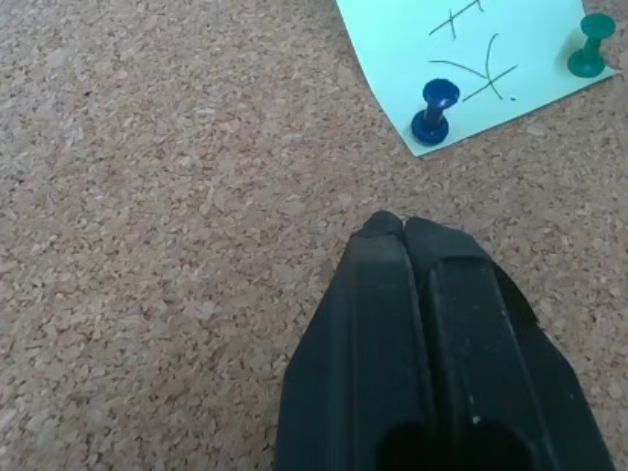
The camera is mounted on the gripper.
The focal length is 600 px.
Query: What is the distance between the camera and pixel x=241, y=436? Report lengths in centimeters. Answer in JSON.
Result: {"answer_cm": 9.2}
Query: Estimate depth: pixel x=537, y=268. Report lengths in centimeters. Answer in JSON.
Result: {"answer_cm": 10.3}
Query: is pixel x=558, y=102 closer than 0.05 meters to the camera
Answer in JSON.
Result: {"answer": false}
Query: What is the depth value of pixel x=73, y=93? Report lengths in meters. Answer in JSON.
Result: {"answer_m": 0.130}
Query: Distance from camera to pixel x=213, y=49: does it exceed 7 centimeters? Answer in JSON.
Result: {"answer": true}
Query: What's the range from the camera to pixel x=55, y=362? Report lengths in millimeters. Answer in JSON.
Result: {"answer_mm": 100}
